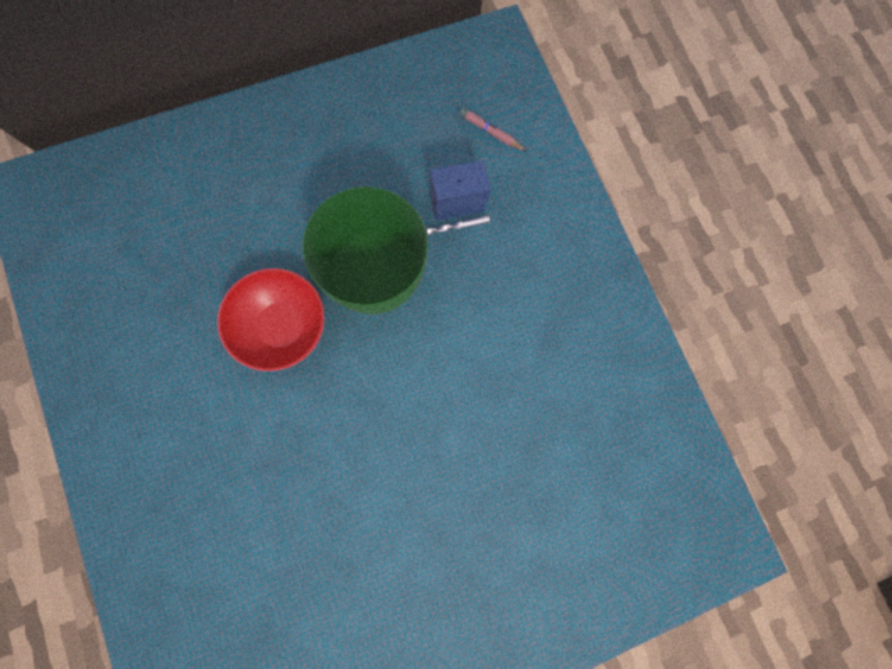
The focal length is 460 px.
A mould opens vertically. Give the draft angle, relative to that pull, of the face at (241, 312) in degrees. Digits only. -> 49
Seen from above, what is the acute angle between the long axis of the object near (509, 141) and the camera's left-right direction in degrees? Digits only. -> 33
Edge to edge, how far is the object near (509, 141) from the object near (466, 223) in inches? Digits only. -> 5
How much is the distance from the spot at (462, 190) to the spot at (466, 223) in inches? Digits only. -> 3
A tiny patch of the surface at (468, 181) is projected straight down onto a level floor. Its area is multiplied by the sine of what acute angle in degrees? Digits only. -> 90
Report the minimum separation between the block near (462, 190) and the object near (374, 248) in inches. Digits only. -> 2
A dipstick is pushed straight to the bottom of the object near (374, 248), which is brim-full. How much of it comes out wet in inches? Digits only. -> 5
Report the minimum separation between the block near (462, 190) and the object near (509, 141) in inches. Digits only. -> 3
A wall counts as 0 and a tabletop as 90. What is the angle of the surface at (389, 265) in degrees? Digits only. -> 90
